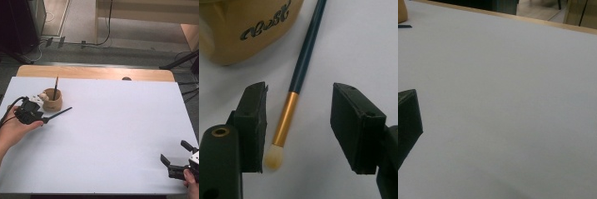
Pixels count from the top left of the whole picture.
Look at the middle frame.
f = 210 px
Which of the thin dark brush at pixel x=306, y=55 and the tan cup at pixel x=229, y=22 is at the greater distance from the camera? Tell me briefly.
The thin dark brush.
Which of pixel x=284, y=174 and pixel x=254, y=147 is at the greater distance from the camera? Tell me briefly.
Pixel x=284, y=174.
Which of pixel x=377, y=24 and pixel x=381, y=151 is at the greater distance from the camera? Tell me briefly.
Pixel x=377, y=24.
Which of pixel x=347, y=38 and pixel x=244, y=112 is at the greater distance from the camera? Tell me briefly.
Pixel x=347, y=38.
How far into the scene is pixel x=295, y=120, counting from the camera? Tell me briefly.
Around 13.3 cm.
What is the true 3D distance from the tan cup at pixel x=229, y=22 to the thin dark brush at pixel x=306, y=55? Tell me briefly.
Around 5.9 cm, point to point.
